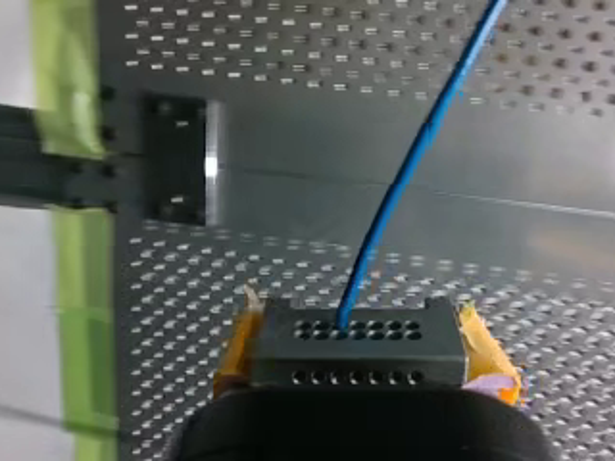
Input: closer to camera: the spot at column 343, row 356 or the perforated table at column 560, row 317?
a) the perforated table at column 560, row 317
b) the spot at column 343, row 356
Output: b)
Input: Find the distance between the spot at column 62, row 216 and the camera.
a) 0.172 metres
b) 0.496 metres
c) 0.245 metres
d) 0.348 metres
Output: b)
Input: Give me the range from the camera to the spot at column 79, row 337.
a) 0.811 metres
b) 0.522 metres
Output: b)
